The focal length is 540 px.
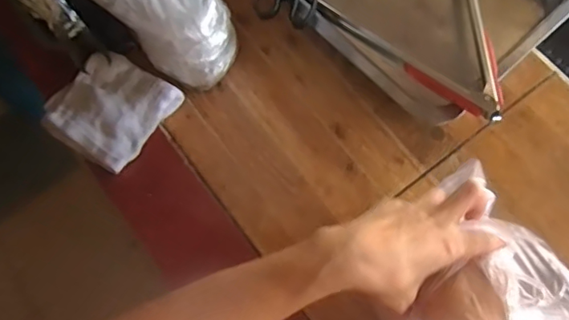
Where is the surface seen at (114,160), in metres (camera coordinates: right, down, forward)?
(-0.190, 0.003, 0.652)

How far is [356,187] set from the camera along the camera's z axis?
0.596 metres

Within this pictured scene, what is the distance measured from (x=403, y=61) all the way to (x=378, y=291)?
0.307m

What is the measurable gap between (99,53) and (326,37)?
0.890 ft

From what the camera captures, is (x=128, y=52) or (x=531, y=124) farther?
(x=128, y=52)

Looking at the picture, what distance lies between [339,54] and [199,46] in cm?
16.2

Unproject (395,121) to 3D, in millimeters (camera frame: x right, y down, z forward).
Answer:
(129, -44, 616)

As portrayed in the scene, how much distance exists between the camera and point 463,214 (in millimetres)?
411

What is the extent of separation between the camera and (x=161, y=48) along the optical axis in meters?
0.604

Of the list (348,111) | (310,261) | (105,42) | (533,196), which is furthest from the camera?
(105,42)

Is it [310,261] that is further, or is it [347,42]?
[347,42]

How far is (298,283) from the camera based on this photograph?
361 mm

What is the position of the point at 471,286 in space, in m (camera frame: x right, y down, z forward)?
(0.145, 0.098, 0.397)

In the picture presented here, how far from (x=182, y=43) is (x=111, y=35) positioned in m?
0.140

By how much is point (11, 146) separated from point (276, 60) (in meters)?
1.346

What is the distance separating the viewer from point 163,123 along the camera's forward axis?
26.29 inches

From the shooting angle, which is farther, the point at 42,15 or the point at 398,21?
the point at 42,15

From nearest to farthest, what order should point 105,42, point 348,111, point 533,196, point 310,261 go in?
point 310,261
point 533,196
point 348,111
point 105,42

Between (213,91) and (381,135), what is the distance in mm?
210

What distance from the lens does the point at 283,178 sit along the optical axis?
2.016ft

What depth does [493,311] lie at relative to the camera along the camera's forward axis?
0.385 meters

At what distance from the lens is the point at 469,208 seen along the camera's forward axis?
41.7cm

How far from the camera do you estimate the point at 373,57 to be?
611 mm
